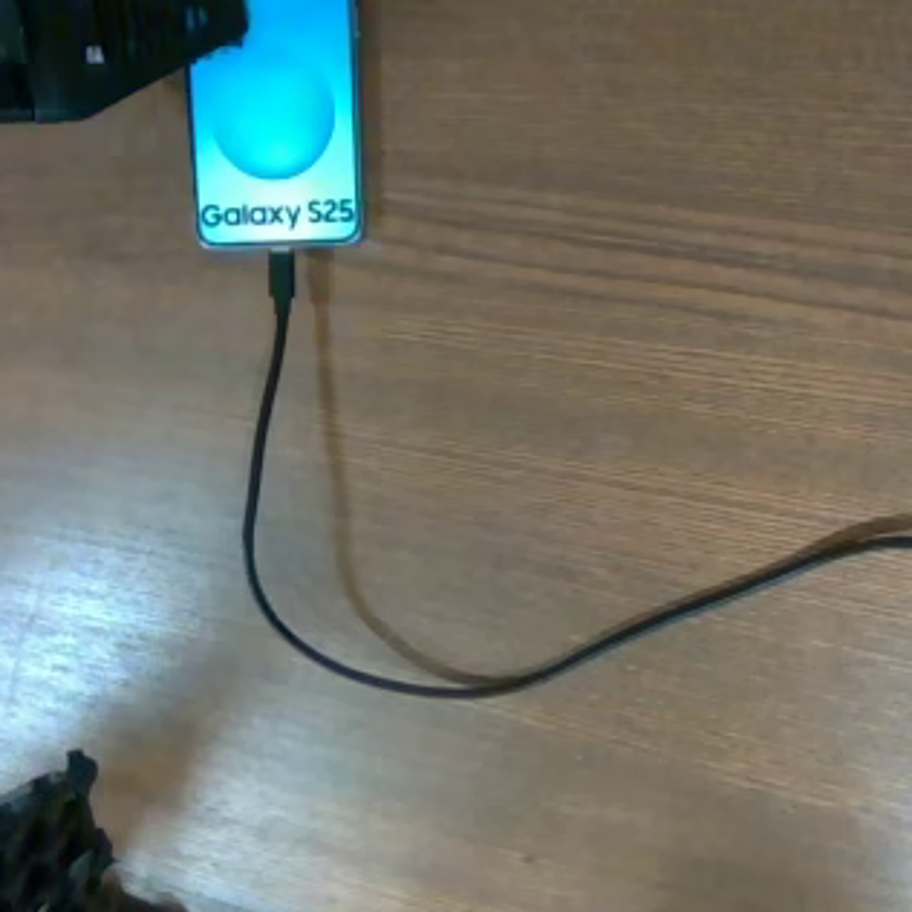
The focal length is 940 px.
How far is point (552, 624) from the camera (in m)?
0.38
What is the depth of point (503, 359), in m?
0.37
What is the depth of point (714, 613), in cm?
35.4
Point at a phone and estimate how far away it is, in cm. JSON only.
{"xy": [272, 88], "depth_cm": 37.0}
